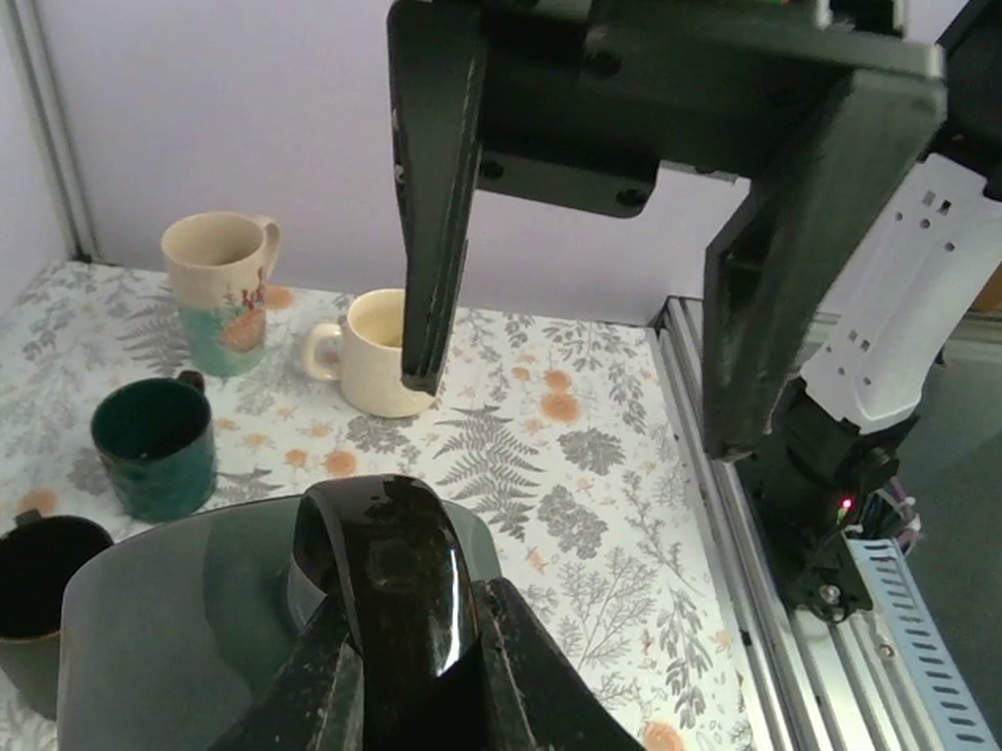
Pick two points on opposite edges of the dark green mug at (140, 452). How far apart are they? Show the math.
Physical size ~ 7.9 cm
Endpoints: (101, 461), (213, 438)
Size in pixels = sqrt((213 - 101)**2 + (461 - 438)**2) = 114 px
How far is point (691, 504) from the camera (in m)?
0.609
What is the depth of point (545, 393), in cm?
70.1
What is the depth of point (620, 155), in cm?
18.4
